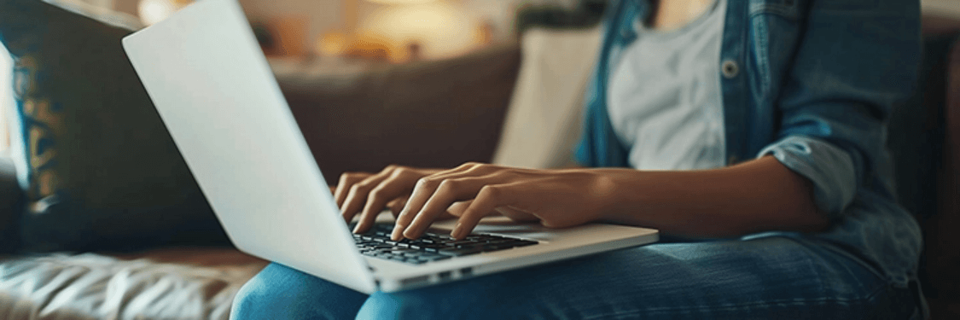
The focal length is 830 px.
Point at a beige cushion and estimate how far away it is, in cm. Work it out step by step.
Position in the image: (548, 98)
Endpoints: (526, 166), (570, 30)
Size in pixels = √((570 − 526)² + (166 − 30)²) = 143 px
Real size ≈ 30.1 cm
Distance = focal length × real size ÷ size in pixels = 830 × 30.1 ÷ 143 = 174.7 cm
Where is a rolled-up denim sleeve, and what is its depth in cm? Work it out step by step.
Position in the image: (819, 169)
Endpoints: (780, 140), (852, 196)
Size in pixels = √((852 − 780)² + (196 − 140)²) = 91 px
Real size ≈ 11.1 cm
Distance = focal length × real size ÷ size in pixels = 830 × 11.1 ÷ 91 = 101.2 cm
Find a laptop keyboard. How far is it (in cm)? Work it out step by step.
Position in the image: (429, 245)
Endpoints: (354, 241), (537, 243)
Size in pixels = √((537 − 354)² + (243 − 241)²) = 183 px
Real size ≈ 17.0 cm
Distance = focal length × real size ÷ size in pixels = 830 × 17.0 ÷ 183 = 77.1 cm
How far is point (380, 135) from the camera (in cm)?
165.4
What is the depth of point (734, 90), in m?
1.201
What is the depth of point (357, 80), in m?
1.698
